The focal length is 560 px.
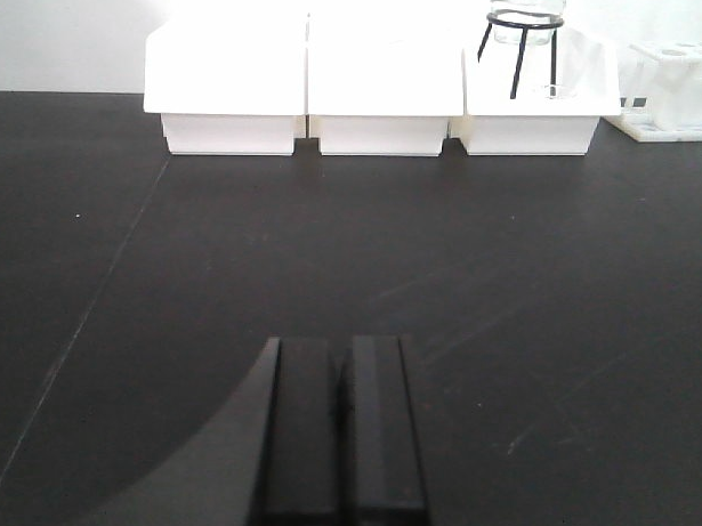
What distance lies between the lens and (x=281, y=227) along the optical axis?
0.460m

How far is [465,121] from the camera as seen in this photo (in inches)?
23.27

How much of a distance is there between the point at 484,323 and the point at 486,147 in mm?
285

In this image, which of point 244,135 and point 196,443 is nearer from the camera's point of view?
point 196,443

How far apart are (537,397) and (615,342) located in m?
0.078

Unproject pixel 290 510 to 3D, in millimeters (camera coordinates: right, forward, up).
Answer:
(-8, 73, -31)

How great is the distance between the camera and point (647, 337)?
361 millimetres

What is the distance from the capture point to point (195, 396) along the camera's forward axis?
30.5 centimetres

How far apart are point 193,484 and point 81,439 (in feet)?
0.805

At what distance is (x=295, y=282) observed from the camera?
0.395 m

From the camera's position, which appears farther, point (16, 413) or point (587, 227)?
point (587, 227)

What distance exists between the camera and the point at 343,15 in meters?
0.703

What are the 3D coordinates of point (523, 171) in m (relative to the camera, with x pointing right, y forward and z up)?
(0.173, 0.567, 0.092)

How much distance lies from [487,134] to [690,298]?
25.9 cm

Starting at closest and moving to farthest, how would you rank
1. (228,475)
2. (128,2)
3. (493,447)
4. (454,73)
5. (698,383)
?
(228,475), (493,447), (698,383), (454,73), (128,2)

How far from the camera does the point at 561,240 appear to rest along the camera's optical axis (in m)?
0.457

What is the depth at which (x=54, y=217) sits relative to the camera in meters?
0.459

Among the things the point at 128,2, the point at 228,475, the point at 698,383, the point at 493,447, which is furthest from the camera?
the point at 128,2

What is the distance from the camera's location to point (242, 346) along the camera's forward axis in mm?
340

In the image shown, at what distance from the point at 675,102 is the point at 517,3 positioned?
0.233 m

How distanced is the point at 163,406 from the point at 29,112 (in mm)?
530

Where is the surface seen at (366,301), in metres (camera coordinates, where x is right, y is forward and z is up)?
(0.011, 0.381, -0.026)

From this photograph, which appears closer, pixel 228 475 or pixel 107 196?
pixel 228 475
